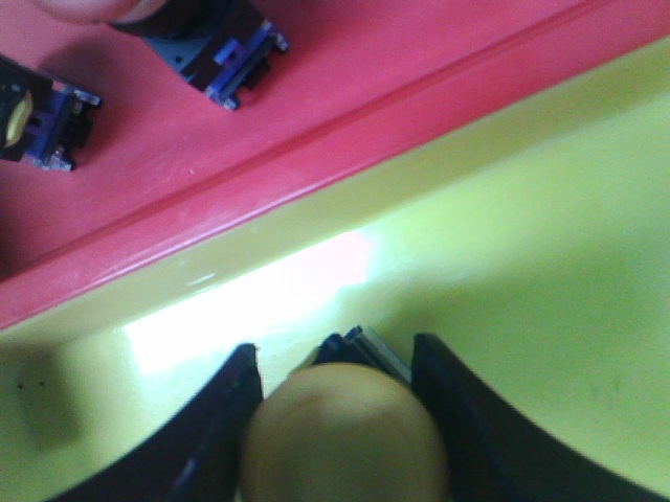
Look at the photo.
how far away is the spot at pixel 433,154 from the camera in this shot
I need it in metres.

Approximately 0.151 m

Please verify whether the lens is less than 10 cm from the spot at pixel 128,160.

Nope

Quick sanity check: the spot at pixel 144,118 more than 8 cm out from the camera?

Yep

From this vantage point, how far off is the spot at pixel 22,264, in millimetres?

Approximately 195 mm

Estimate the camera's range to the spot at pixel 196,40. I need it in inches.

Approximately 6.0 in

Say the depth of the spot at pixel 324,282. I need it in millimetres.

Approximately 176 mm

